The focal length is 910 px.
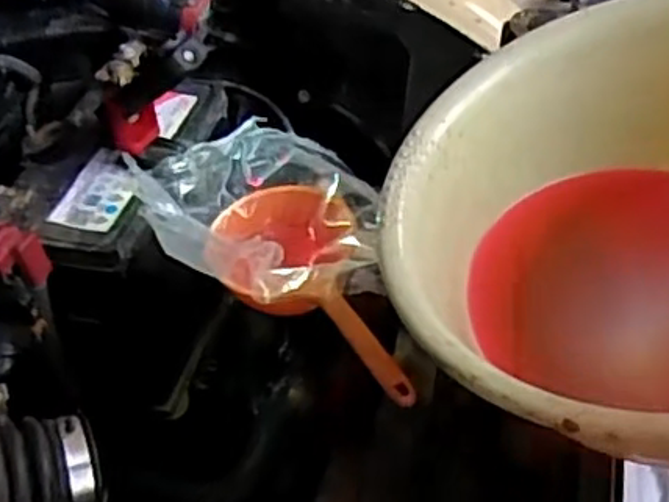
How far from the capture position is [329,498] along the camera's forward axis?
2.268ft

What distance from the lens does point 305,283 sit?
63.5 cm

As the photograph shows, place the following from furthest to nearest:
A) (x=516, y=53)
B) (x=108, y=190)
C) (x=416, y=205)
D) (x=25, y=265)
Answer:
(x=108, y=190) > (x=25, y=265) > (x=516, y=53) > (x=416, y=205)

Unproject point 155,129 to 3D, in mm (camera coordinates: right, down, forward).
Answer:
(-152, -106, 807)

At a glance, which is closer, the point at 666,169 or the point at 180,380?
the point at 666,169

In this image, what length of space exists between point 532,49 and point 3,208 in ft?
1.39

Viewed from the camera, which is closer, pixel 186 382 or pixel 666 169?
pixel 666 169

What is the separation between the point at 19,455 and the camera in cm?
57.2

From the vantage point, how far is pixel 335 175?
720mm

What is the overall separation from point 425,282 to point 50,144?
16.62 inches

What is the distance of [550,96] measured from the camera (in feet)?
2.14

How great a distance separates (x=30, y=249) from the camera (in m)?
0.71

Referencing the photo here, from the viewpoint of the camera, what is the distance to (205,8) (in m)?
0.89

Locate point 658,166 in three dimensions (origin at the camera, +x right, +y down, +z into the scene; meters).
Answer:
(0.248, -0.065, 0.673)

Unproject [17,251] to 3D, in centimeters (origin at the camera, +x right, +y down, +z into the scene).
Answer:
(-23.1, 0.0, 70.3)

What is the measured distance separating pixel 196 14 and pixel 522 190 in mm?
390

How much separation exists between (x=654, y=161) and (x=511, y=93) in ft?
0.42

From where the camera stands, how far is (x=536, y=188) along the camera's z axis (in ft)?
2.22

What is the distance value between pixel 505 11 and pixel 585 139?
269 millimetres

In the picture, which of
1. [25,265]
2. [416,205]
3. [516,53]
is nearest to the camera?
[416,205]

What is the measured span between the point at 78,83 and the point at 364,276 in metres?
0.45

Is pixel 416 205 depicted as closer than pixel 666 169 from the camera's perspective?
Yes

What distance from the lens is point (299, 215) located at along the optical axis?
28.16 inches
